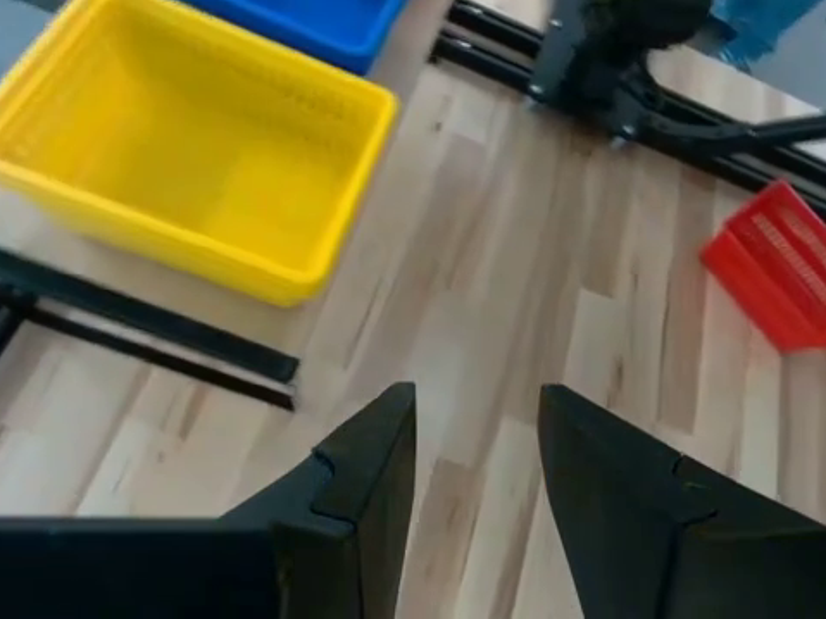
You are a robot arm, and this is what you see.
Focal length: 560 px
Left/right offset of the yellow basket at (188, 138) with respect to the end effector?
Answer:
left 15.2 cm
How far in front of the tool tip does the yellow basket sit along the tool axis, ignoring sideways offset?
Answer:
23.3 cm
In the wrist-mounted camera's picture, how far above or below the tool's aim does the yellow basket appear?
Answer:
up 4.1 cm
